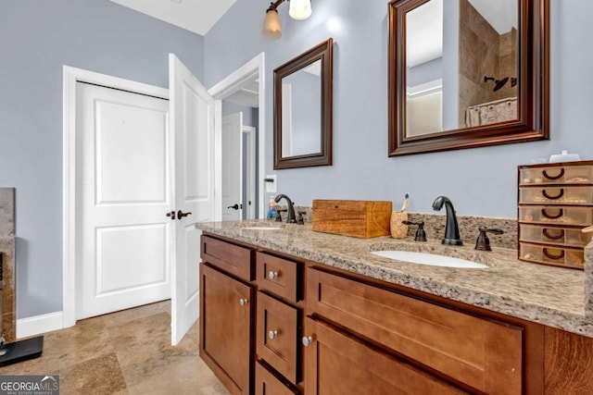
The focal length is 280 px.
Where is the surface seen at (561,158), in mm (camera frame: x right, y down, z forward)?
(738, -109, 792)

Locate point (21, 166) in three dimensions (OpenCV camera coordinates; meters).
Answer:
(-2.00, -0.22, 2.07)

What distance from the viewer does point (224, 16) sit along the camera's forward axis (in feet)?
8.36

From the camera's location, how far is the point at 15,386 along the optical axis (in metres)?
1.52

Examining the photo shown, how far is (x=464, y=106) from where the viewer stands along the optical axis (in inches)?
41.7

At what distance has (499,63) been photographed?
966 millimetres

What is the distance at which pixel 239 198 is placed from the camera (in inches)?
147

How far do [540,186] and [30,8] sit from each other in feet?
10.6

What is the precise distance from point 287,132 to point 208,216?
117 centimetres

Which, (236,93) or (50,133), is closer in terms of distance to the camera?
(50,133)

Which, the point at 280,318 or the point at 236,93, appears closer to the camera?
the point at 280,318

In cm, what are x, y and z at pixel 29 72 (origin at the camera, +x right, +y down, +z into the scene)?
(-197, -92, 209)

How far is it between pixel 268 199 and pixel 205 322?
0.92 meters

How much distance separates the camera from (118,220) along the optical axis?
2.52m

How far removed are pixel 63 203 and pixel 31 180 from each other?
25 centimetres

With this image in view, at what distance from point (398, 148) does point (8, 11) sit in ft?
9.32

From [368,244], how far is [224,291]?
0.75m

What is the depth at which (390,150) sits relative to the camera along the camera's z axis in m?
1.28

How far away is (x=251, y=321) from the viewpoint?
3.84ft

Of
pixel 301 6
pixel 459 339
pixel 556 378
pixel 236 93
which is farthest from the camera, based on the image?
pixel 236 93

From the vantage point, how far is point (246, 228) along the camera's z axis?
1.50 meters

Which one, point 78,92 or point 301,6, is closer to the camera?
point 301,6

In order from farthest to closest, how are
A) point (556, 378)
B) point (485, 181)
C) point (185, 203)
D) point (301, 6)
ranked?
point (185, 203), point (301, 6), point (485, 181), point (556, 378)
